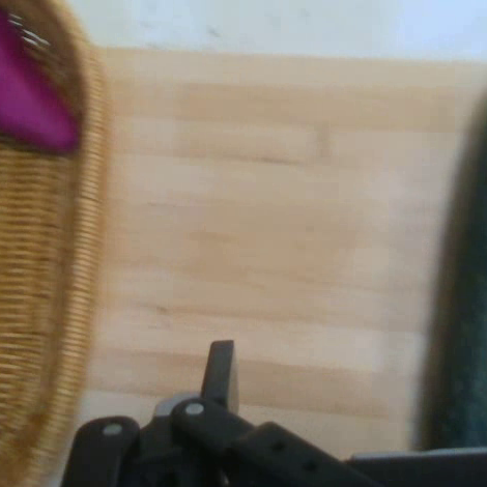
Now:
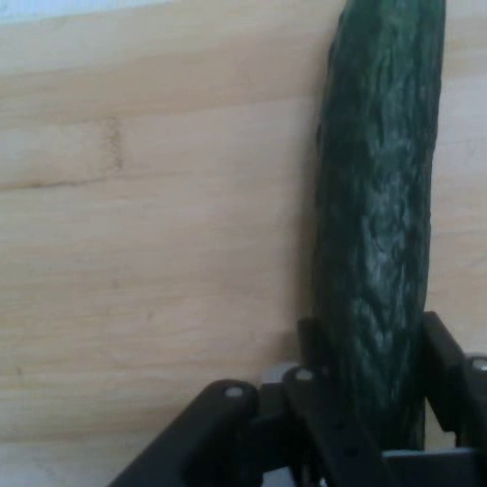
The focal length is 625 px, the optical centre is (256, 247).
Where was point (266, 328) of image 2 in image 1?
[406, 273]
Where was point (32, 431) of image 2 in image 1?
[247, 313]
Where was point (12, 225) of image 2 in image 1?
[249, 182]
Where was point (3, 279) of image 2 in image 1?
[239, 215]
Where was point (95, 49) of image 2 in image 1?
[317, 79]
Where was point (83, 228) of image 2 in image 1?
[295, 192]
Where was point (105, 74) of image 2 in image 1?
[321, 96]
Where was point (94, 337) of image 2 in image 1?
[294, 261]
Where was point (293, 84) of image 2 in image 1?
[444, 123]
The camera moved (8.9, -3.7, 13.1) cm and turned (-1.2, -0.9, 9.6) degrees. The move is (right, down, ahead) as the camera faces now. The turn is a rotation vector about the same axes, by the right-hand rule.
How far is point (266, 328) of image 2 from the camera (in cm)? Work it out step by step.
Same point in image 1: (406, 273)
Lens distortion: small
Without the rotation = (406, 273) rotated by (1.2, 0.9, -9.6) degrees = (417, 234)
Shift in x = 417 − 266 = 151 px
Pixels from centre = 417 − 256 = 161 px
Depth = (focal length × move right − pixels from centre × move ahead) ÷ shift = (625 × 8.9 − 161 × 13.1) ÷ 151 = (5562.5 − 2109.1) ÷ 151 = 3453.4 ÷ 151 = 22.9 cm
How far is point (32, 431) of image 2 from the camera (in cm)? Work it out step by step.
Same point in image 1: (247, 313)
Lens distortion: small
Without the rotation = (247, 313) rotated by (1.2, 0.9, -9.6) degrees = (267, 300)
Shift in x = 267 − 32 = 235 px
Pixels from centre = 267 − 256 = 11 px
Depth = (focal length × move right − pixels from centre × move ahead) ÷ shift = (625 × 8.9 − 11 × 13.1) ÷ 235 = (5562.5 − 144.1) ÷ 235 = 5418.4 ÷ 235 = 23.1 cm
